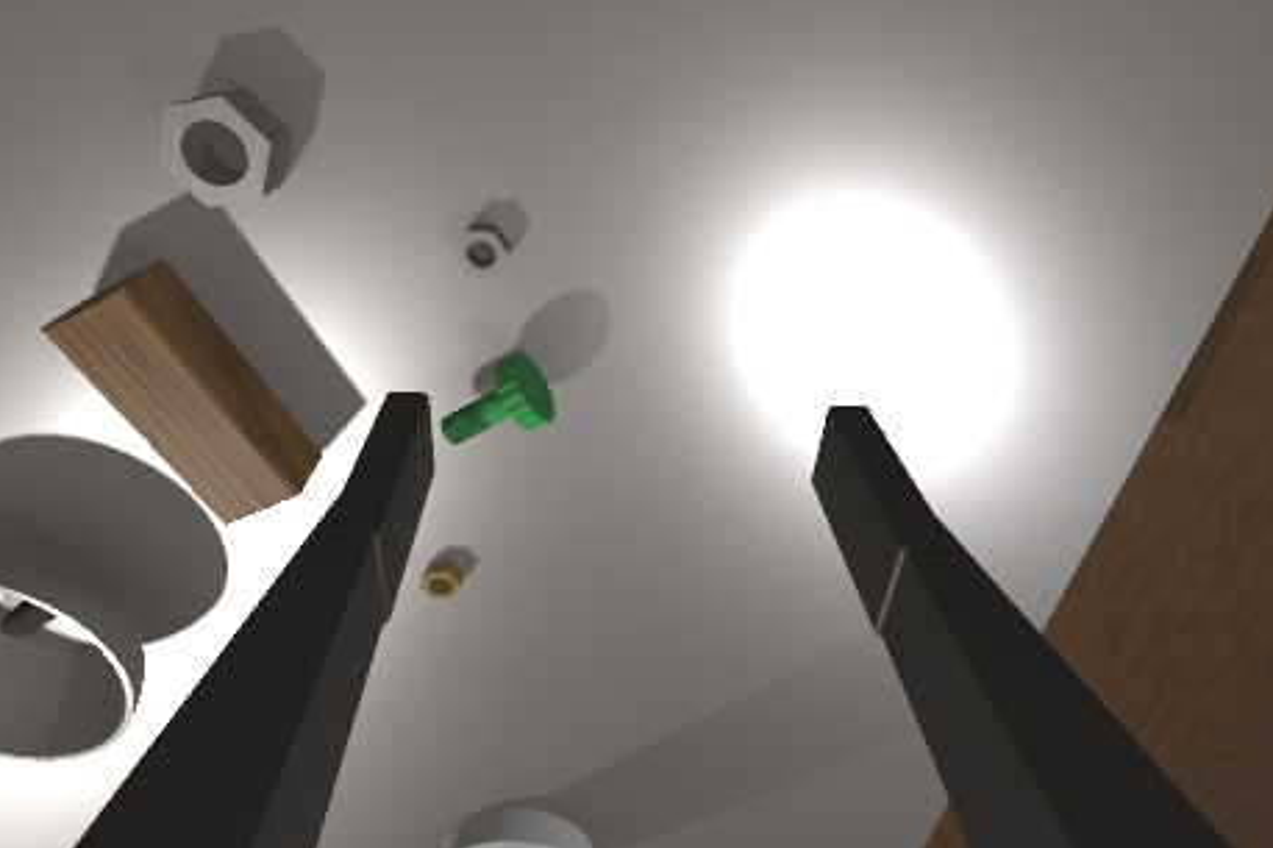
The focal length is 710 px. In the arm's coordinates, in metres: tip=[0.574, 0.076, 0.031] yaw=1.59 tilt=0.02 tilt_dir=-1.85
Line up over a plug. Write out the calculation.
Plug: at (26, 618)
Going straight down, the gripper lands at: (618, 226)
Offset right in the picture ≈ -0.254 m
Offset up in the picture ≈ -0.189 m
Picture right, in the arm's axes = (cos(yaw), sin(yaw)) = (cos(1.59), sin(1.59)) = (-0.019, 1.000)
Picture up, in the arm's axes = (-sin(yaw), cos(yaw)) = (-1.000, -0.019)
Move = offset right × picture right + offset up × picture up = -0.254 × (-0.019, 1.000) + (-0.189) × (-1.000, -0.019) = (0.194, -0.250) m
Target = tip + move = (0.574, 0.076) + (0.194, -0.250) = (0.768, -0.174) m
Length of the move = √(0.194² + (-0.250)²) = 0.316 m
Already lined up (within 0.02 m)? 0.316 ≥ 0.02, so no
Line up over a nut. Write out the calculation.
Nut: at (473, 259)
Going straight down, the gripper lands at: (618, 226)
Offset right in the picture ≈ -0.049 m
Offset up in the picture ≈ -0.013 m
Picture right, in the arm's axes = (cos(yaw), sin(yaw)) = (cos(1.59), sin(1.59)) = (-0.019, 1.000)
Picture up, in the arm's axes = (-sin(yaw), cos(yaw)) = (-1.000, -0.019)
Move = offset right × picture right + offset up × picture up = -0.049 × (-0.019, 1.000) + (-0.013) × (-1.000, -0.019) = (0.014, -0.049) m
Target = tip + move = (0.574, 0.076) + (0.014, -0.049) = (0.588, 0.027) m
Length of the move = √(0.014² + (-0.049)²) = 0.051 m
Already lined up (within 0.02 m)? 0.051 ≥ 0.02, so no
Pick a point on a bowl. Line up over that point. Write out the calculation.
Bowl: at (4, 677)
Going straight down, the gripper lands at: (618, 226)
Offset right in the picture ≈ -0.281 m
Offset up in the picture ≈ -0.234 m
Picture right, in the arm's axes = (cos(yaw), sin(yaw)) = (cos(1.59), sin(1.59)) = (-0.019, 1.000)
Picture up, in the arm's axes = (-sin(yaw), cos(yaw)) = (-1.000, -0.019)
Move = offset right × picture right + offset up × picture up = -0.281 × (-0.019, 1.000) + (-0.234) × (-1.000, -0.019) = (0.239, -0.277) m
Target = tip + move = (0.574, 0.076) + (0.239, -0.277) = (0.813, -0.201) m
Length of the move = √(0.239² + (-0.277)²) = 0.366 m
Already lined up (within 0.02 m)? 0.366 ≥ 0.02, so no
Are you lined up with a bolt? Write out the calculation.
Bolt: at (512, 398)
Going straight down, the gripper lands at: (618, 226)
Offset right in the picture ≈ -0.034 m
Offset up in the picture ≈ -0.055 m
Picture right, in the arm's axes = (cos(yaw), sin(yaw)) = (cos(1.59), sin(1.59)) = (-0.019, 1.000)
Picture up, in the arm's axes = (-sin(yaw), cos(yaw)) = (-1.000, -0.019)
Move = offset right × picture right + offset up × picture up = -0.034 × (-0.019, 1.000) + (-0.055) × (-1.000, -0.019) = (0.056, -0.033) m
Target = tip + move = (0.574, 0.076) + (0.056, -0.033) = (0.630, 0.043) m
Length of the move = √(0.056² + (-0.033)²) = 0.065 m
Lined up (within 0.02 m)? 0.065 ≥ 0.02, so no
